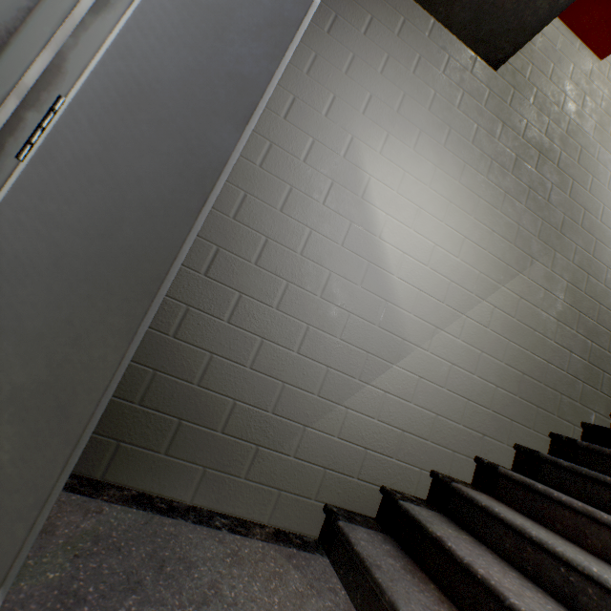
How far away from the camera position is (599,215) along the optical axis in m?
2.56

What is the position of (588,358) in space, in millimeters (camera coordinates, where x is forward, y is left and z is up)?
(2377, -2202, -412)

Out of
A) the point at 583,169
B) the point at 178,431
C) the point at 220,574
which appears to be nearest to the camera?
the point at 220,574

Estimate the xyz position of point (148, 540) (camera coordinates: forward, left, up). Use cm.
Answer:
(110, 56, -85)

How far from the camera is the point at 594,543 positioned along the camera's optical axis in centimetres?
134

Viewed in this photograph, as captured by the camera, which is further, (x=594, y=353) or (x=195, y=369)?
(x=594, y=353)

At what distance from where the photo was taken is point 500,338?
2109mm

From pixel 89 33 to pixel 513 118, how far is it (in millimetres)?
2743

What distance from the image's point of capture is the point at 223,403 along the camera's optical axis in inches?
59.4

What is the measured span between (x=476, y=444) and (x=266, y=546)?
1.43 m

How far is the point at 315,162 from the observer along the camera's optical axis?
5.80ft

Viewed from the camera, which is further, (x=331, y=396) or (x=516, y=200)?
(x=516, y=200)

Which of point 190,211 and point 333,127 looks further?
point 333,127

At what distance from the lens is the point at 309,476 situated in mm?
1615

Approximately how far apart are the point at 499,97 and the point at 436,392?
2230 mm

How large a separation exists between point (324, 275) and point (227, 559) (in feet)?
4.39

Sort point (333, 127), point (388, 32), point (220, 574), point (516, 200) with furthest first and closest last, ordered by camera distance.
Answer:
point (516, 200) > point (388, 32) > point (333, 127) > point (220, 574)

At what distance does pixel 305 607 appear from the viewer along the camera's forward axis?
1.10m

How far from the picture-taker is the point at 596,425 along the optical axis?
2.21 metres

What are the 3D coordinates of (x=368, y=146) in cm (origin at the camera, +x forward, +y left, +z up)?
(189, -39, 98)

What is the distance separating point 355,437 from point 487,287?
1.36m

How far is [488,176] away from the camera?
2.19 m

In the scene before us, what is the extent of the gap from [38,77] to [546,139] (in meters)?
3.16
